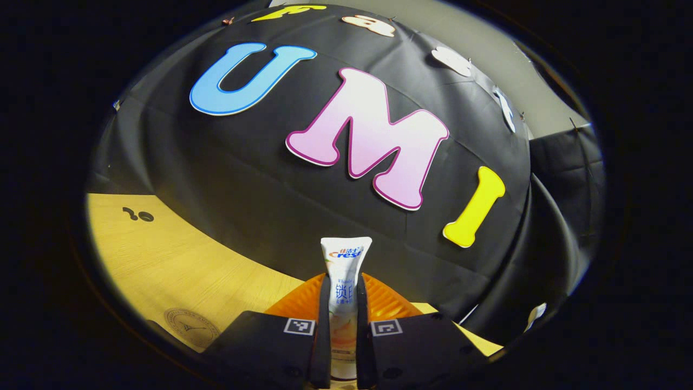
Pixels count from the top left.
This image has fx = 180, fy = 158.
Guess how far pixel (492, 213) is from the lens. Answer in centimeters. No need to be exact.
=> 47 centimeters
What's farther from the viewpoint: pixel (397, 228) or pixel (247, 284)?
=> pixel (397, 228)
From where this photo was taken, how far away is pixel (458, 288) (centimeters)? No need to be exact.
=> 52 centimeters
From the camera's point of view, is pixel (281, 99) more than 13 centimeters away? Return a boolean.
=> true
